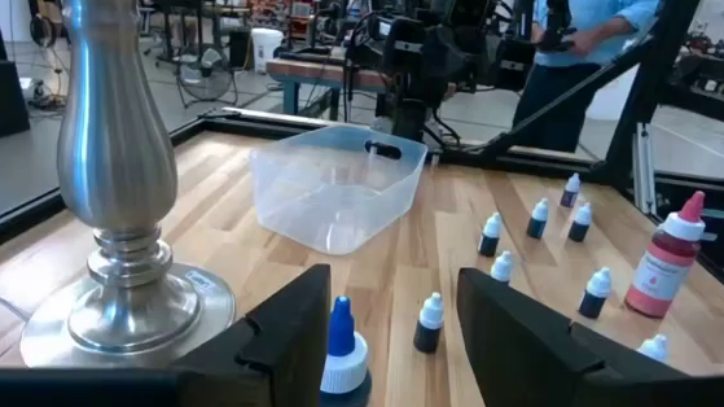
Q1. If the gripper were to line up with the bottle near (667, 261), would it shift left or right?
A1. Right

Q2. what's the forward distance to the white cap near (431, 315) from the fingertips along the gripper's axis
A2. ~17.2 centimetres

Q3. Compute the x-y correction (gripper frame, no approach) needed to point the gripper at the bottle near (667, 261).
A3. 26.1 centimetres right, 11.0 centimetres down

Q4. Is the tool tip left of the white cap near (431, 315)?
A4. Yes

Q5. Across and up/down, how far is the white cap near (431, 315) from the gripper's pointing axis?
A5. 3.9 centimetres right, 12.1 centimetres down

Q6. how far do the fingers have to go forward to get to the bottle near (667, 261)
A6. ~24.1 centimetres

